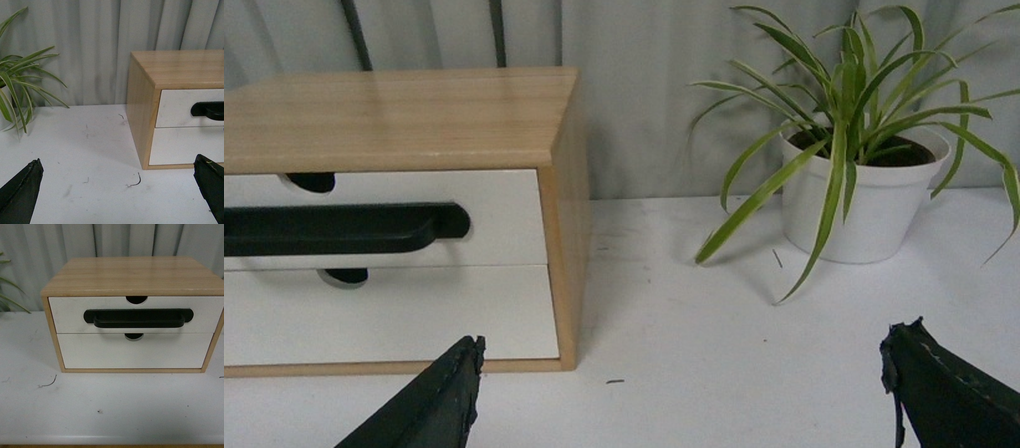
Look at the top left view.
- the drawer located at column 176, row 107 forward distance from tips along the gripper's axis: 22.4 cm
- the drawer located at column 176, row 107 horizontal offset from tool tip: 13.7 cm right
